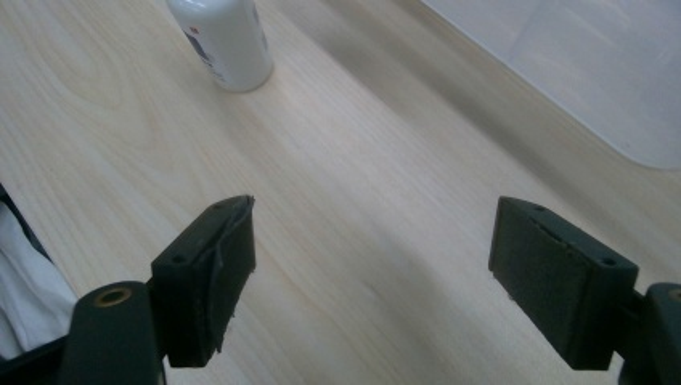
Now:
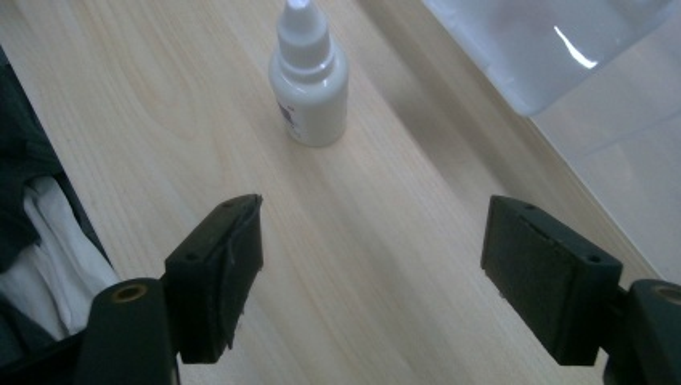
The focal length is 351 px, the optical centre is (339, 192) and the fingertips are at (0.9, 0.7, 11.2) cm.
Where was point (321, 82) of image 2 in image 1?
out of view
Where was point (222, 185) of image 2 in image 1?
[154, 146]
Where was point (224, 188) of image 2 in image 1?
[156, 149]
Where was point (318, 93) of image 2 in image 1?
[219, 4]
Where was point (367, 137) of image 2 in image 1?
[296, 74]
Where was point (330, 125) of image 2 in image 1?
[248, 55]
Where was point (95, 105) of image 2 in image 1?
[14, 91]
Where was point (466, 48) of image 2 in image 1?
out of view
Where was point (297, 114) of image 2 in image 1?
[204, 38]
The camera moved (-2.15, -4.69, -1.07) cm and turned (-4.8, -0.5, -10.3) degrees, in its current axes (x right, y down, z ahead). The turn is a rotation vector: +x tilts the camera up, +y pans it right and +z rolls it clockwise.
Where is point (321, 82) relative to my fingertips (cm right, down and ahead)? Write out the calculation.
Same point in image 1: out of view, so can't triangulate
Estimated depth ≈ 12.6 cm
Right of the camera = (x - centre x) · depth / focal length = (321 - 339) · 12.6 / 351 = -0.6 cm
Down from the camera = (y - centre y) · depth / focal length = (82 - 192) · 12.6 / 351 = -3.9 cm
Offset = (right, down, depth) - fingertips = (-0.6, -3.9, 12.6) - (0.9, 0.7, 11.2) = (-1.5, -4.6, 1.4) cm
Is that point where the fingertips would close? no
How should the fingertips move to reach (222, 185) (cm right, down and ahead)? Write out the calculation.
Same point in image 1: (154, 146)
Lens distortion: small
Without the rotation = (154, 146) rotated by (4.8, 0.5, 10.3) degrees = (168, 83)
Shift in y = 83 - 185 = -102 px
Pixels from centre = 83 - 192 = -109 px
Depth = (focal length · move down - pixels from centre · move ahead) / shift = (351 · (-4.69) - (-109) · (-1.07)) / (-102) = (-1646.19 - 116.63) / (-102) = -1762.82 / (-102) = 17.3 cm
Right of the camera = (x - centre x) · depth / focal length = (222 - 339) · 17.3 / 351 = -5.8 cm
Down from the camera = (y - centre y) · depth / focal length = (185 - 192) · 17.3 / 351 = -0.3 cm
Offset = (right, down, depth) - fingertips = (-5.8, -0.3, 17.3) - (0.9, 0.7, 11.2) = (-6.7, -1.0, 6.1) cm
Is that point where the fingertips would close? no
